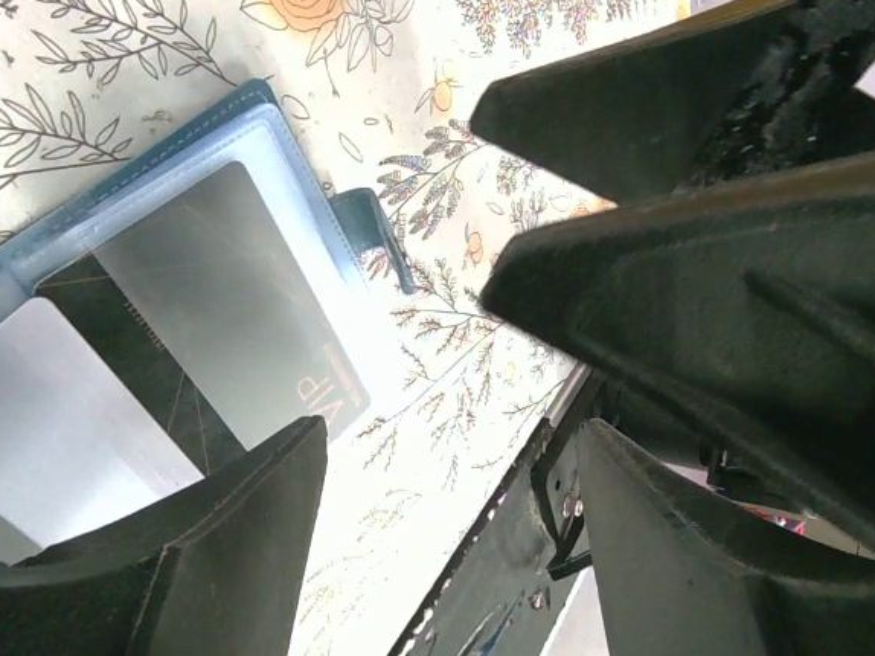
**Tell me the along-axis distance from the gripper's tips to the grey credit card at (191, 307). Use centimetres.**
2.5

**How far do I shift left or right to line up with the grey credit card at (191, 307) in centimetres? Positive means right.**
-6.2

